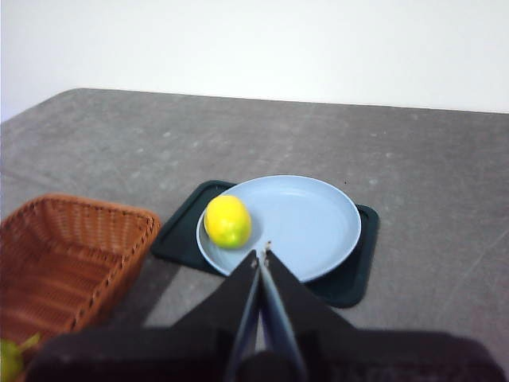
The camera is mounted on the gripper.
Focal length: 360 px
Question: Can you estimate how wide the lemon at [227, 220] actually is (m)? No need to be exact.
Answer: 0.05

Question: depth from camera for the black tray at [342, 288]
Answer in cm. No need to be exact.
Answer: 38

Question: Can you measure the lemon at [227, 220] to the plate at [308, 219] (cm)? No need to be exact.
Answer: 11

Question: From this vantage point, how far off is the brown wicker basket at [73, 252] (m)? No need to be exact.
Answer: 0.45

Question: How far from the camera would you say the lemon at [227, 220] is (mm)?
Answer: 411

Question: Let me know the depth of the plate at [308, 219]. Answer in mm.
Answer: 466

